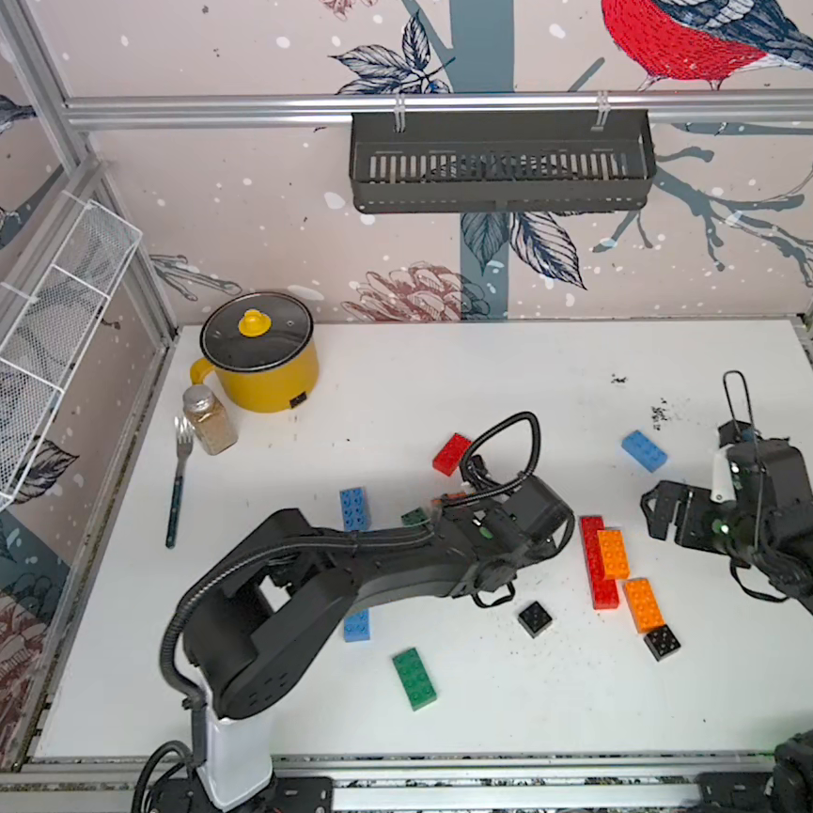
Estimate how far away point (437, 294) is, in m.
1.237
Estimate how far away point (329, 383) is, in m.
1.152
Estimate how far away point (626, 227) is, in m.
1.134
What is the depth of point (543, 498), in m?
0.717
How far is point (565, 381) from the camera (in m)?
1.151
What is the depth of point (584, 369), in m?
1.160
